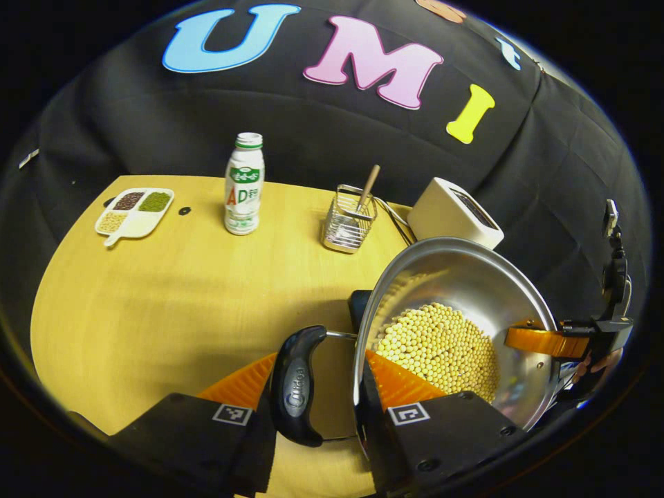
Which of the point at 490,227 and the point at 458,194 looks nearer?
the point at 490,227

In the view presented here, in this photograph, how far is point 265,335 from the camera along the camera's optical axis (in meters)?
0.265

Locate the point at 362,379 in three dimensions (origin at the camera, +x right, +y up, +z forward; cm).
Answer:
(1.7, -7.7, 9.7)

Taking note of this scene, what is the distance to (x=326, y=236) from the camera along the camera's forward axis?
0.416m

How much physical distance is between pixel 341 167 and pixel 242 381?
2.249 ft

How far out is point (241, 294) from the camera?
0.299 meters

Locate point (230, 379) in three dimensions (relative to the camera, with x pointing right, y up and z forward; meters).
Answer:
(-0.053, -0.079, 0.090)

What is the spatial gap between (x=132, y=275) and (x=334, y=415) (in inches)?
14.87

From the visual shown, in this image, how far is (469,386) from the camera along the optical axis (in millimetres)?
164

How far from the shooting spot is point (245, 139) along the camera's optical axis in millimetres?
265

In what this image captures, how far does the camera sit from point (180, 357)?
0.650 feet

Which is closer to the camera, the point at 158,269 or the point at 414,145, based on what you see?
the point at 158,269

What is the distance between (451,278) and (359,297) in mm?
125

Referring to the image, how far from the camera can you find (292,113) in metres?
0.493

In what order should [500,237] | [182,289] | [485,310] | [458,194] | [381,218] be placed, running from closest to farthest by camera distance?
[485,310]
[182,289]
[500,237]
[458,194]
[381,218]

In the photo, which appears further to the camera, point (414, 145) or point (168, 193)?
point (414, 145)

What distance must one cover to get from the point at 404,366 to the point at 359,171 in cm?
65.7

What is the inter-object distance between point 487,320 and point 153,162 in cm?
86.6

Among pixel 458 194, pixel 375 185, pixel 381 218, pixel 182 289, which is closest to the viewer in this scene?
pixel 182 289

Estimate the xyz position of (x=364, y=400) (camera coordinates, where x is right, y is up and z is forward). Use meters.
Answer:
(0.017, -0.080, 0.080)

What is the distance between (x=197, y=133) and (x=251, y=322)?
57.7 cm

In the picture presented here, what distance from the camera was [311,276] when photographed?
36.8 cm

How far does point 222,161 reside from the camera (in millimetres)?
547
